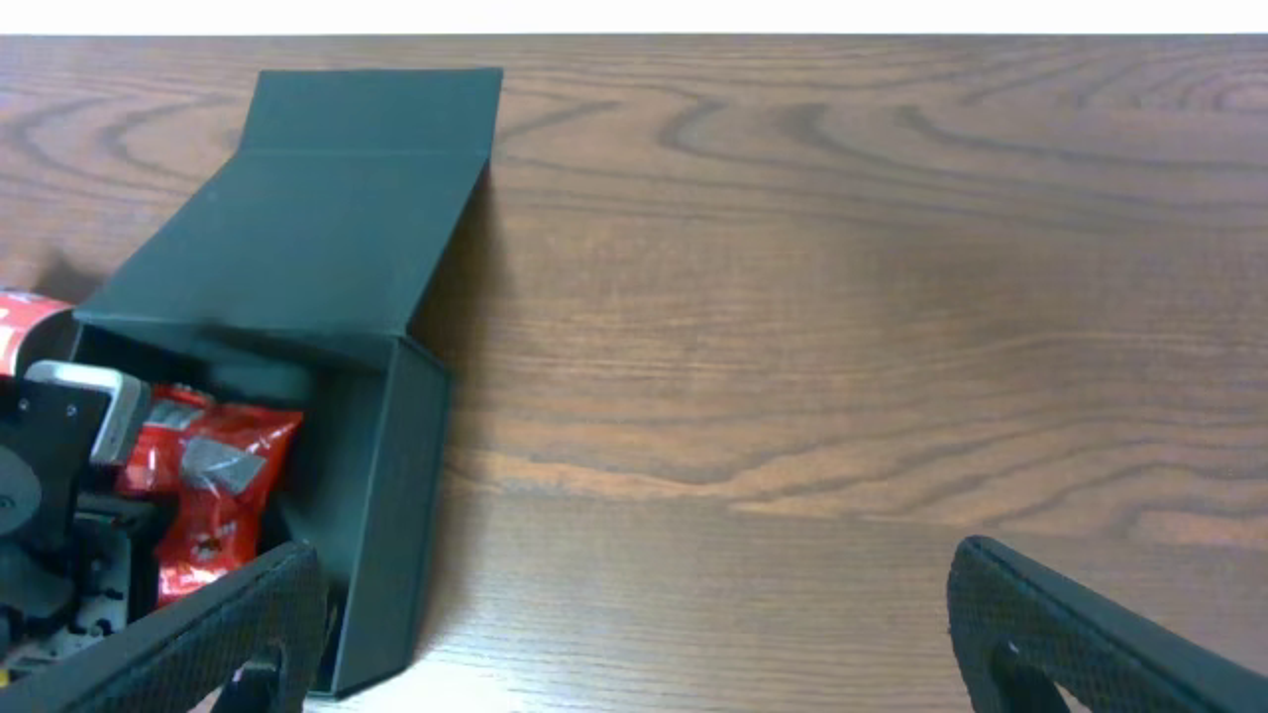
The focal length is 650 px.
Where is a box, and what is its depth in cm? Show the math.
Position in the image: (258, 305)
Edge pixels: (81, 333), (449, 387)
Apparent span = √((449 − 81)² + (387 − 333)²) = 372 px
Actual span ≈ 20.9 cm
Distance = focal length × actual span / apparent span = 650 × 20.9 / 372 = 36.5 cm
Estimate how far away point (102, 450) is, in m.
0.280
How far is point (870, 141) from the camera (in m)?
0.446
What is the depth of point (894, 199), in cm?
43.1
